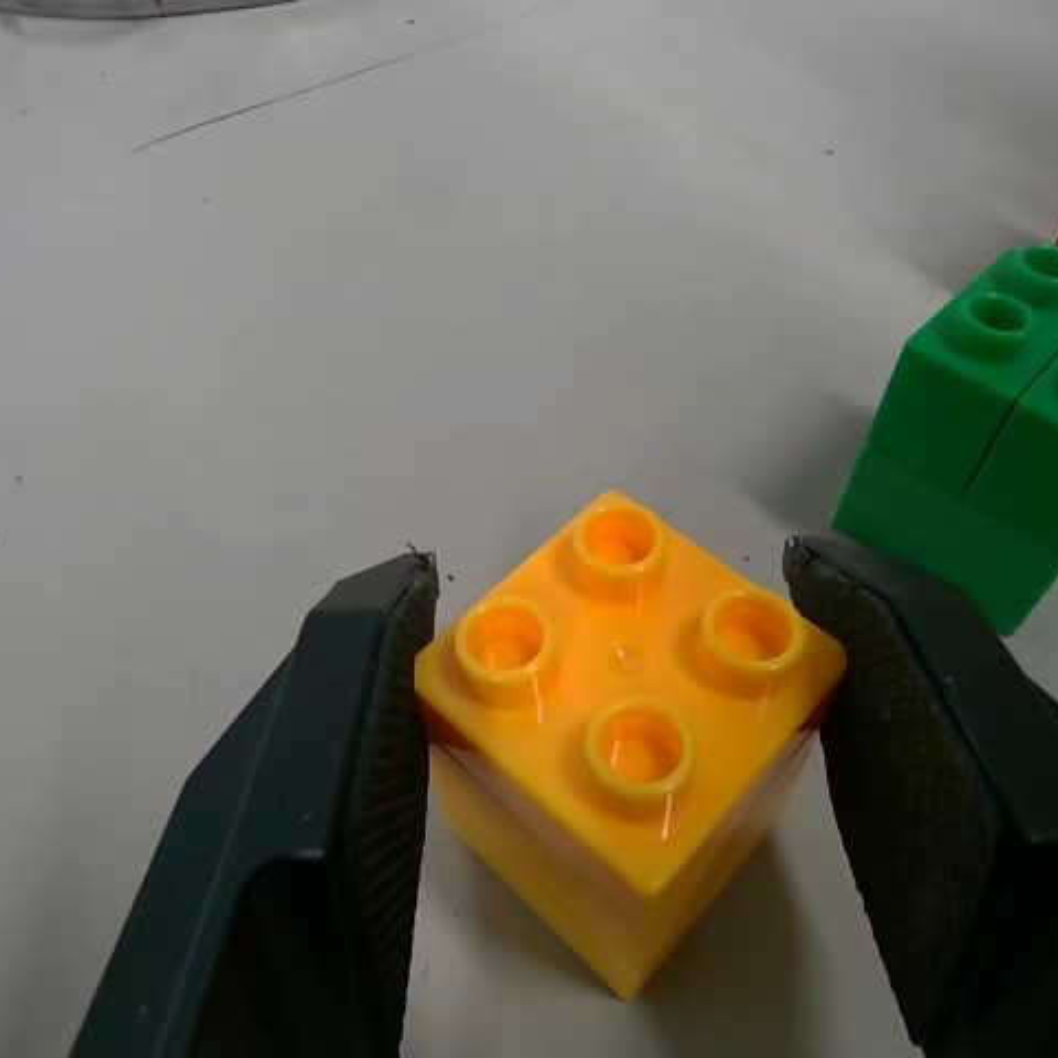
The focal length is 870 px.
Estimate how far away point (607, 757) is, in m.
0.077
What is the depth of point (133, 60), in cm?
23.0
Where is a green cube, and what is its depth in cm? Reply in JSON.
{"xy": [981, 351], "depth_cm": 10.4}
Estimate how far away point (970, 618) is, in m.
0.076
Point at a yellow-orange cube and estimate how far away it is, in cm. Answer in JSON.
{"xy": [622, 699], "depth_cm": 7.8}
